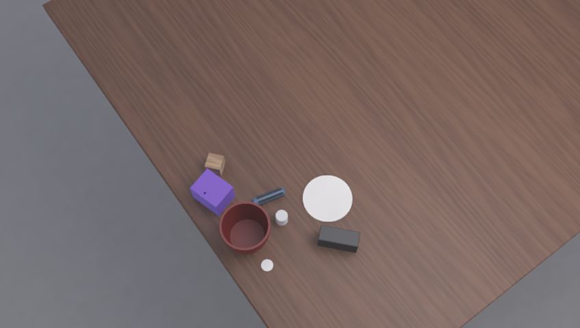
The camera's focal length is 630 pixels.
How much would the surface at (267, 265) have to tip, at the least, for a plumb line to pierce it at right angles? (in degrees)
about 0°

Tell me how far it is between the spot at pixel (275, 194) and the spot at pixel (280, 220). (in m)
about 0.06 meters

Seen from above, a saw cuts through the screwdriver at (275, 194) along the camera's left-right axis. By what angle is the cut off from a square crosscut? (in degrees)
about 68°

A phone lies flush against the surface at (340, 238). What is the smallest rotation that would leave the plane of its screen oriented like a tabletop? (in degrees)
about 0°

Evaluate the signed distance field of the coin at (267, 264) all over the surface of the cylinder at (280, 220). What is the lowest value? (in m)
about 0.07 meters

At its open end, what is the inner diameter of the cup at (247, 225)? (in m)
about 0.08 meters

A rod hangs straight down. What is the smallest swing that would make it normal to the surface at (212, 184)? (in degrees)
about 0°

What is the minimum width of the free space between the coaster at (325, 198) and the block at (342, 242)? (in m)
about 0.02 meters

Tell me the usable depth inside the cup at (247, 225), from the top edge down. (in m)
about 0.06 meters

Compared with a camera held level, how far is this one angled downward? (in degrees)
about 66°

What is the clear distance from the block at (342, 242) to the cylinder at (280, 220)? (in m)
about 0.06 meters

